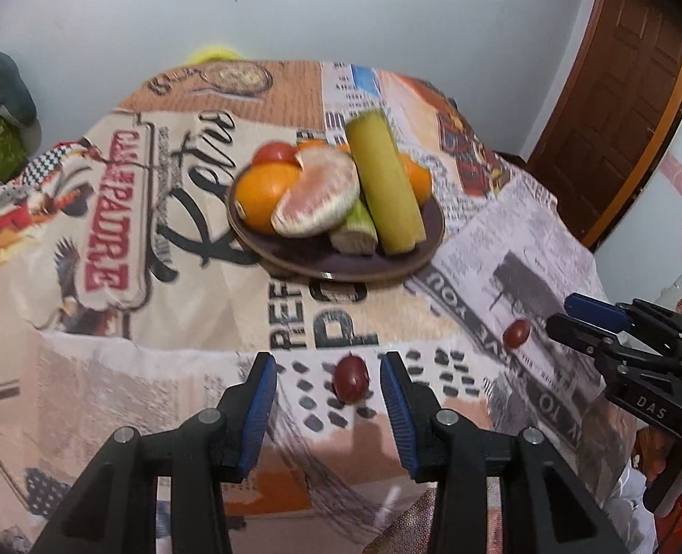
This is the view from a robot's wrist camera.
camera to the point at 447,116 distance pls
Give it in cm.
~48.5 cm.
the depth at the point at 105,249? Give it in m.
~0.181 m.
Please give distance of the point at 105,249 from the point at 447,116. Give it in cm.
~57.1 cm.
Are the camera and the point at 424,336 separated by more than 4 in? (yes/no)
Yes.
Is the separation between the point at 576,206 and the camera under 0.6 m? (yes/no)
No.
